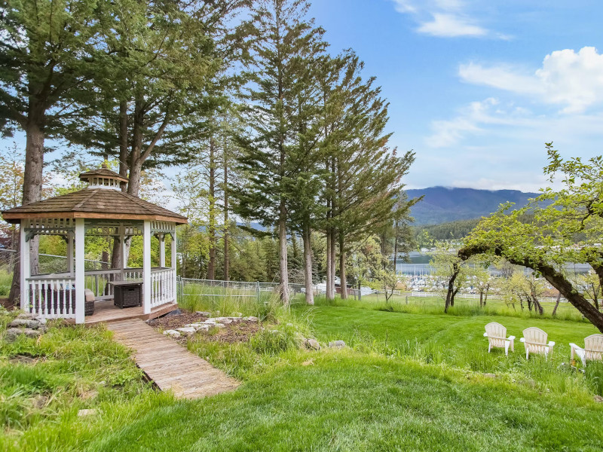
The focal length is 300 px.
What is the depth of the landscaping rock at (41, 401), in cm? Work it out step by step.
Endpoints: (31, 400), (48, 400)
True span ≈ 17.2 cm
Span in pixels = 48 - 31 = 17 px
Distance from the camera = focal length * true span / span in pixels = 300 * 17.2 / 17 = 303.5 cm
